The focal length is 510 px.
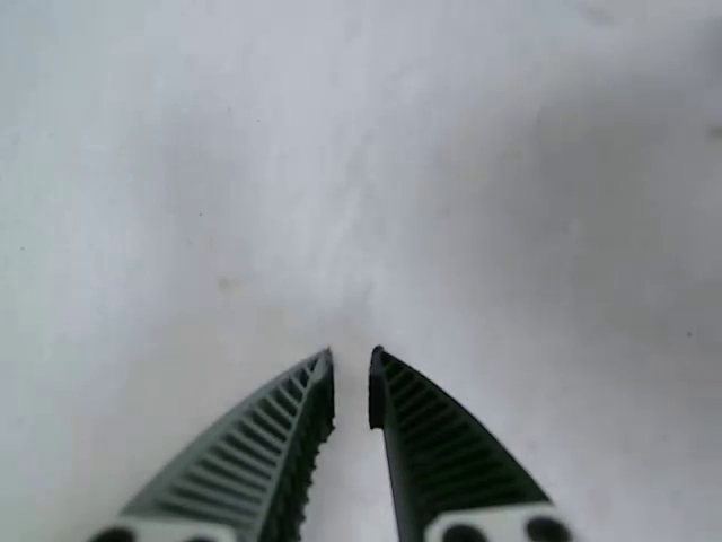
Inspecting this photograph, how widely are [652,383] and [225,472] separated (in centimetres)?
11.4

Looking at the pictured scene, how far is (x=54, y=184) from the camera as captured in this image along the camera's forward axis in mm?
204

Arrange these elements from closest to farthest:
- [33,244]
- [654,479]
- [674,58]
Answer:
[654,479], [674,58], [33,244]

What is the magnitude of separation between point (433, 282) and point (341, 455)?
6.0cm

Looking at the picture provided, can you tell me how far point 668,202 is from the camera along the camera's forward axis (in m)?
0.15

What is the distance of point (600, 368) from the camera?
0.14 meters

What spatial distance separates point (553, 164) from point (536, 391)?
0.07m

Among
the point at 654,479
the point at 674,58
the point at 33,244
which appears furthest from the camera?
the point at 33,244

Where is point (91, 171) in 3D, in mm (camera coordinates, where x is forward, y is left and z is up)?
(201, 105, 39)

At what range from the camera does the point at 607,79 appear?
160 millimetres

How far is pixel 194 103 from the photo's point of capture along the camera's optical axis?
19.7cm

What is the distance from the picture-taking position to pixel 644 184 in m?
0.15

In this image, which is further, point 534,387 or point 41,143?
point 41,143

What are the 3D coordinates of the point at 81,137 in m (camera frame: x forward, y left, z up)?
(0.206, 0.112, 0.054)

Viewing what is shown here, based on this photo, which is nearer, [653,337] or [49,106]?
[653,337]

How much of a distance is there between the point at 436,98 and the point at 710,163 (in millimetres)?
84

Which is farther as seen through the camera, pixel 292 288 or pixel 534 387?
pixel 292 288

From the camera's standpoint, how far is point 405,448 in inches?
3.88

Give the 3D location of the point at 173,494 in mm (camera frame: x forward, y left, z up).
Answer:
(85, 31, -37)

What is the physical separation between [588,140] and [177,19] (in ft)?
0.54

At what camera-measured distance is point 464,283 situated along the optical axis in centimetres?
15.7

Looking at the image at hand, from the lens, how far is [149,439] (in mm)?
170

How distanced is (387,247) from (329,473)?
0.07m
